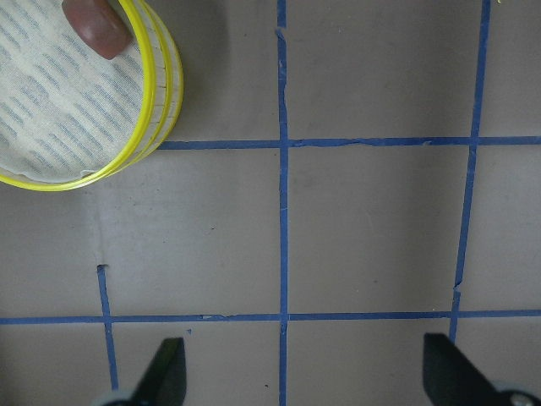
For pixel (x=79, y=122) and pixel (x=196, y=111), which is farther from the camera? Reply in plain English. Pixel (x=196, y=111) is farther.
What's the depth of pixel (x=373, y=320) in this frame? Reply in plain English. Approximately 542 mm.
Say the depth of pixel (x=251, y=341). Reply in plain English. 550 mm.
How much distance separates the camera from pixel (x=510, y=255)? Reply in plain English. 520 mm or so.
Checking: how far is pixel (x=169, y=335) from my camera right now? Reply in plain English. The camera is 548 mm from pixel (x=169, y=335).
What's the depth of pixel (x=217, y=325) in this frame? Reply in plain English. Roughly 544 mm from the viewpoint.
